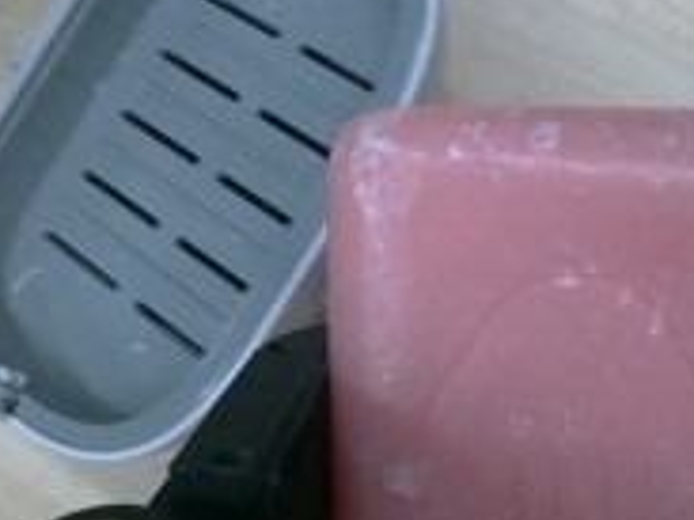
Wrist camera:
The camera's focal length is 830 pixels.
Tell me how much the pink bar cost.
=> Can't tell from the photo.
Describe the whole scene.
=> A pink, rounded-cornered bar of soap with whitish specks fills much of the right side of the view, close to the camera. Behind it on the left, a grey slotted dish rests on a pale wood-grain surface. A dark part, likely of the gripper, shows at the bottom beside the bar.
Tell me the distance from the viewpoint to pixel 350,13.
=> Roughly 19.2 centimetres
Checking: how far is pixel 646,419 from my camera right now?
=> Roughly 7.6 centimetres
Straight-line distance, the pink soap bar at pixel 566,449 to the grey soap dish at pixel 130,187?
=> Roughly 14.4 centimetres
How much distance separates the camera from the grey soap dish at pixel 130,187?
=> Roughly 19.9 centimetres
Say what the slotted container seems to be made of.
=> Plastic, by the look of it.
